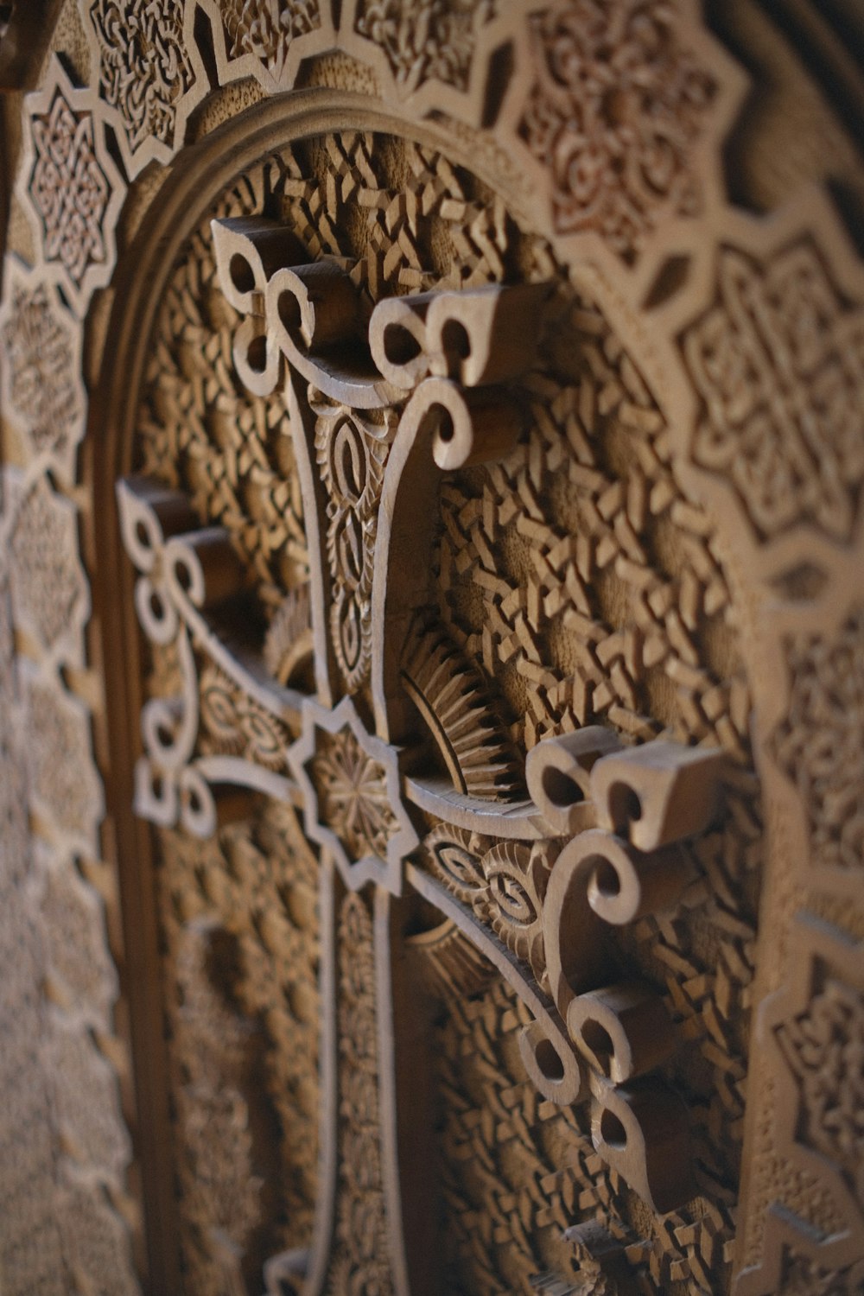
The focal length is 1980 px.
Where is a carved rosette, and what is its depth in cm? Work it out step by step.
Pixel: (70, 186)
Endpoints: (54, 56), (83, 313)
Size in the image = sqrt((83 - 54)^2 + (313 - 56)^2) = 259 px
Physical size ≈ 13.5 cm
Distance from the camera = focal length * physical size / size in the image = 1980 * 13.5 / 259 = 103.2 cm
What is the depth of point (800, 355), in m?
0.720
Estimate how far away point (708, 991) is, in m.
0.818
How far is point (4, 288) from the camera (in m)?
1.135
